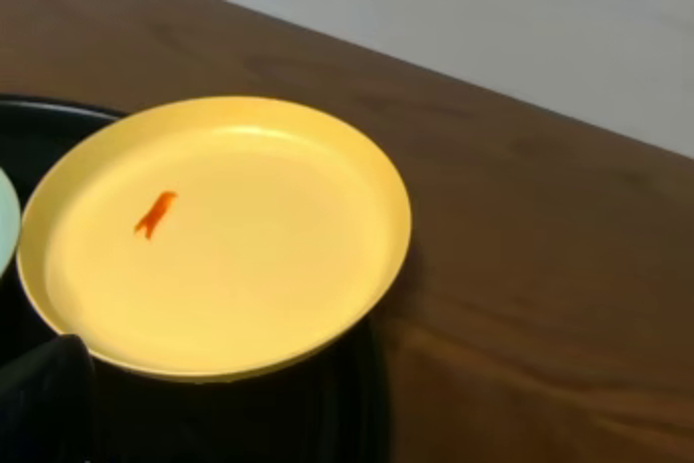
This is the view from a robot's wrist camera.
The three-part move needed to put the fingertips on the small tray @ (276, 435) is 2.0 in left, 5.8 in down and 4.6 in forward.
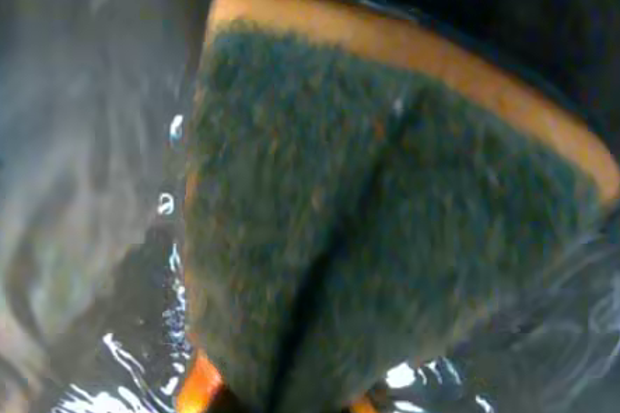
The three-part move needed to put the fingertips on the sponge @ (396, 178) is 0.8 in right, 1.9 in up and 0.2 in back.
